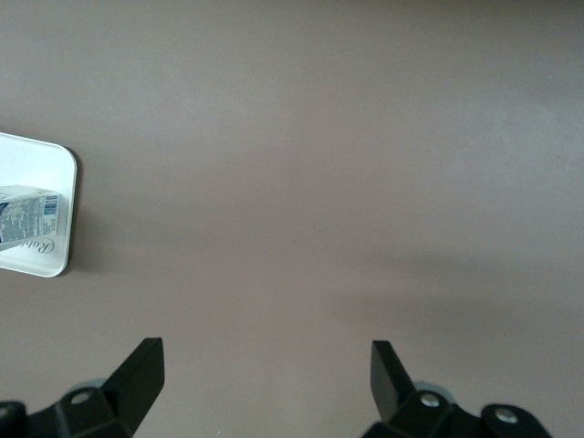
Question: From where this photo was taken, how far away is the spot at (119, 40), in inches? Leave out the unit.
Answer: 20.5

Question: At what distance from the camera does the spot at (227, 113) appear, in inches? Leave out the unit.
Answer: 21.0

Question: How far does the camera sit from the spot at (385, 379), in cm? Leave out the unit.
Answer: 12.3

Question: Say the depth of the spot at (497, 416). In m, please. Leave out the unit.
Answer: 0.095

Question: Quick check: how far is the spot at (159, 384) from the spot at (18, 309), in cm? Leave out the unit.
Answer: 62.8

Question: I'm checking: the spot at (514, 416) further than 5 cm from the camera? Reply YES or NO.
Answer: YES

